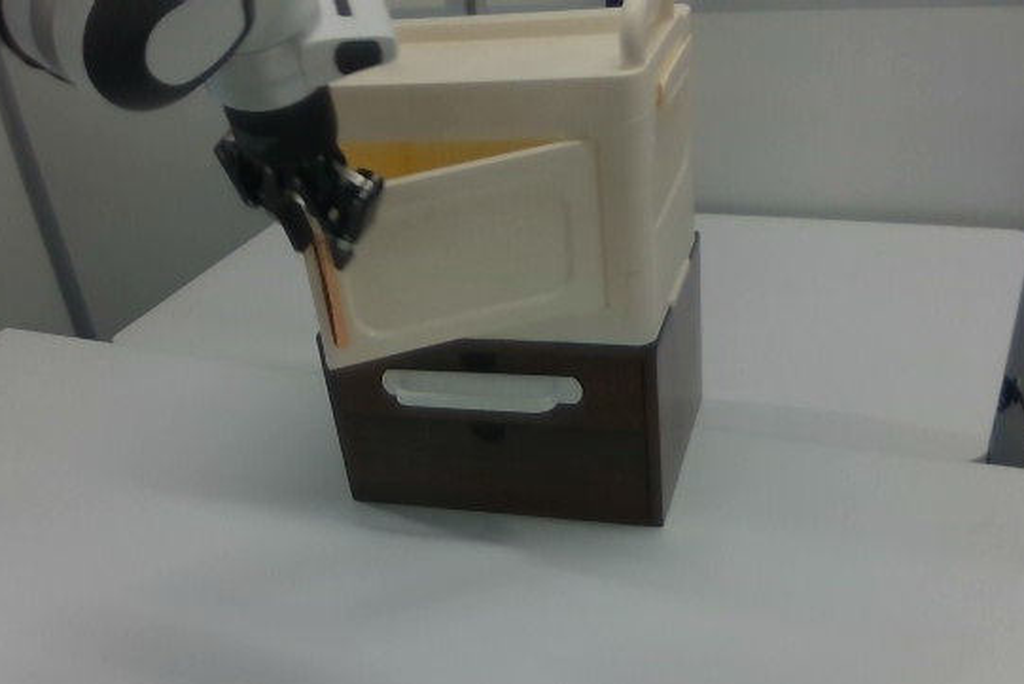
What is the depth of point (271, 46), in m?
0.72
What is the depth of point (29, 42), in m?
0.65
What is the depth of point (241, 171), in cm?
87.5
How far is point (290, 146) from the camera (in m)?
0.79
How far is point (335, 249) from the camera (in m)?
0.90
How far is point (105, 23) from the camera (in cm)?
61.4
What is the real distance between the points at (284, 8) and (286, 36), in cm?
1.9
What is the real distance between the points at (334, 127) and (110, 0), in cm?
22.0
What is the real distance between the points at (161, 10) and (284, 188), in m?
0.25
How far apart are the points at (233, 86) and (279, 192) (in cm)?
13.2
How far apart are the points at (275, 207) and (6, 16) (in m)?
0.27
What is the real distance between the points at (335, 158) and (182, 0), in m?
0.21
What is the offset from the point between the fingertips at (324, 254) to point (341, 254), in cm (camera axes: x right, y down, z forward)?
1.6, 0.4, -2.6
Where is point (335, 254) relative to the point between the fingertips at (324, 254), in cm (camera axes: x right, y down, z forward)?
1.2, 0.5, -3.0
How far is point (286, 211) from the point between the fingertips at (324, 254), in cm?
5.1
